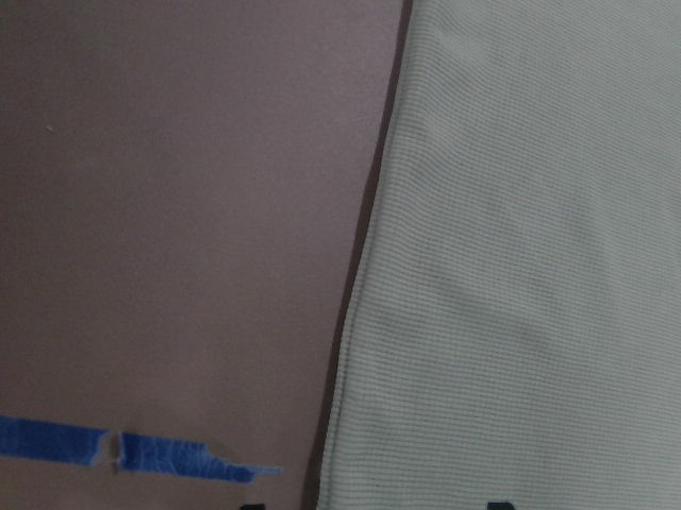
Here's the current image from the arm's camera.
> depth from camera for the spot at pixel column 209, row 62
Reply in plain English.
16 cm or so.
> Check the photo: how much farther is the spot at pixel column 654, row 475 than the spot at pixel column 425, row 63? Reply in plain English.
Looks like 3 cm.
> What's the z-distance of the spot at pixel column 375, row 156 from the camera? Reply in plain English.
It's roughly 18 cm from the lens.
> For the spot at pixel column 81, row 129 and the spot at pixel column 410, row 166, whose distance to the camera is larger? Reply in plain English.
I'd go with the spot at pixel column 410, row 166.
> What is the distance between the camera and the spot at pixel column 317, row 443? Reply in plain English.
Around 16 cm.
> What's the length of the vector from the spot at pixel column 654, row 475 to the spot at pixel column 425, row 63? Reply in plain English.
About 21 cm.
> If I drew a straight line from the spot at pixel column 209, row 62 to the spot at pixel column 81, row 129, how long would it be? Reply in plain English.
About 4 cm.
